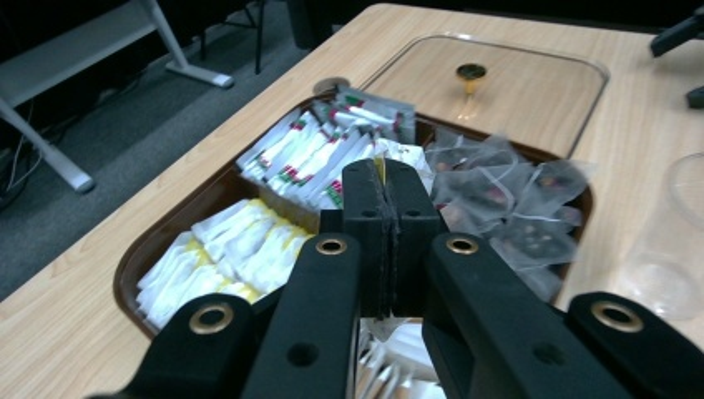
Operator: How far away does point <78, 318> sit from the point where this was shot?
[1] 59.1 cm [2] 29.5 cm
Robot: 2
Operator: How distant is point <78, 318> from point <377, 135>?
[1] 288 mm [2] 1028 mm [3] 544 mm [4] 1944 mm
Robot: 1
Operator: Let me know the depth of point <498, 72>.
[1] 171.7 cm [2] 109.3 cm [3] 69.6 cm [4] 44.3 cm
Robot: 4
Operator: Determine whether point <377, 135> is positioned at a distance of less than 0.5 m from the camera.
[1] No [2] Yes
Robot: 2
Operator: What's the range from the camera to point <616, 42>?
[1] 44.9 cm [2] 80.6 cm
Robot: 1
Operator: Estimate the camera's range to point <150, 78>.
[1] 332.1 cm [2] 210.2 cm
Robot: 2
